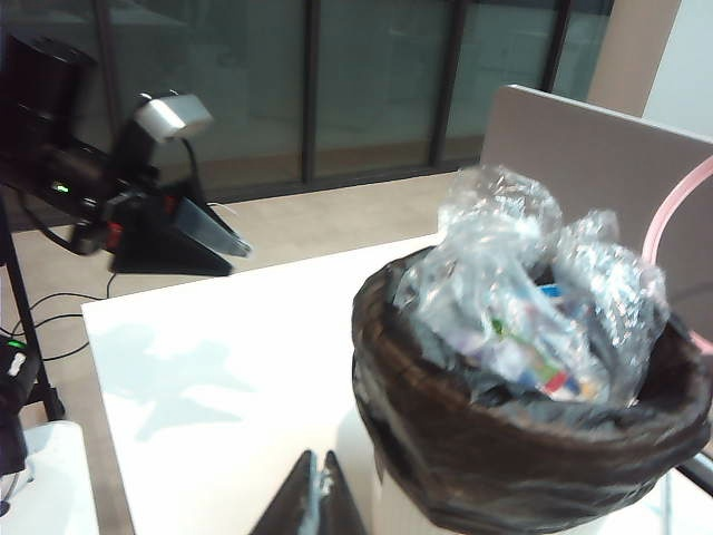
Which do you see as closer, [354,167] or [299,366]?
[299,366]

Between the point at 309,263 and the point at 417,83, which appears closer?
the point at 309,263

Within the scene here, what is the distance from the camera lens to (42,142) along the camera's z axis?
38.0 centimetres

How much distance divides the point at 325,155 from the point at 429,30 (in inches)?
40.92

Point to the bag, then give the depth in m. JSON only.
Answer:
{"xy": [524, 447], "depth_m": 0.285}

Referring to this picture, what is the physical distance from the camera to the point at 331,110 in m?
3.213

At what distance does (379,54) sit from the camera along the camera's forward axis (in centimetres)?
319.3

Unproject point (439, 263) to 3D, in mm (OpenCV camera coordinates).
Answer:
(53, -2, 349)

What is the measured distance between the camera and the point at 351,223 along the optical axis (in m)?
2.904

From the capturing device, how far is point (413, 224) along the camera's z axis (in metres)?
2.979

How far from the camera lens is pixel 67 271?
87.64 inches

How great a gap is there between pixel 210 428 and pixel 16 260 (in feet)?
2.369

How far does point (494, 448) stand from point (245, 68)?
2.926 meters

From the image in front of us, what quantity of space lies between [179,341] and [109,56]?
228.8cm

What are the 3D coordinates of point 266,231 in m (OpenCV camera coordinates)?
(-0.518, -0.186, 2.724)

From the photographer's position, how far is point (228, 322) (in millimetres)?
782

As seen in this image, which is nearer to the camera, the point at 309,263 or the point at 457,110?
the point at 309,263

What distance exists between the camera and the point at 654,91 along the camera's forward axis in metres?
1.713
